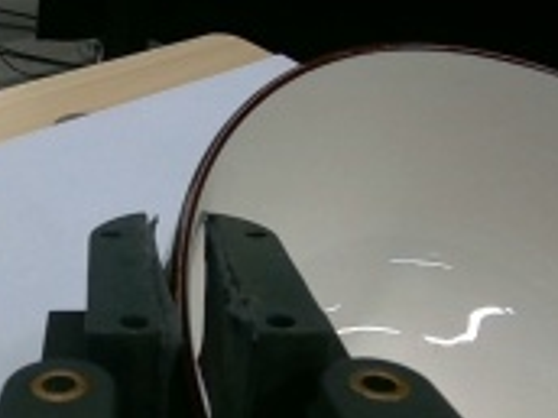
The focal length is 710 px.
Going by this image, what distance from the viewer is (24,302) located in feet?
1.114

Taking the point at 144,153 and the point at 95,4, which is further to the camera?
the point at 95,4

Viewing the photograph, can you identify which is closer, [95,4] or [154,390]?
[154,390]

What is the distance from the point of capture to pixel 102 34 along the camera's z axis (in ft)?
5.615

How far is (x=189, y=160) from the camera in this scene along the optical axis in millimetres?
485

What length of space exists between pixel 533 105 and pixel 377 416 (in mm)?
141

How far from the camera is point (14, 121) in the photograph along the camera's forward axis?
1.664 ft

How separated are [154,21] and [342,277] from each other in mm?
1601

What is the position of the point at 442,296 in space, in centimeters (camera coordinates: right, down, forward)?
(4.0, 2.2, 19.0)

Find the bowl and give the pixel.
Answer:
(488,306)

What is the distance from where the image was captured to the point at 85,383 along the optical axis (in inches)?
2.67

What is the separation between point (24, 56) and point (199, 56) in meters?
1.496

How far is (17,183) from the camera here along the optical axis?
415 millimetres

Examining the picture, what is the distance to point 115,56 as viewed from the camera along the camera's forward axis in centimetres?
169.6

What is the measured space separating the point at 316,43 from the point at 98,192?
1.084 metres

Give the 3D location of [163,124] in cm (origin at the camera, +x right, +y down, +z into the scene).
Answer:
(-8.5, -6.2, 51.4)

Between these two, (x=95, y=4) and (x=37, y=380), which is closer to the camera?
(x=37, y=380)

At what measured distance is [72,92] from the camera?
0.564 meters
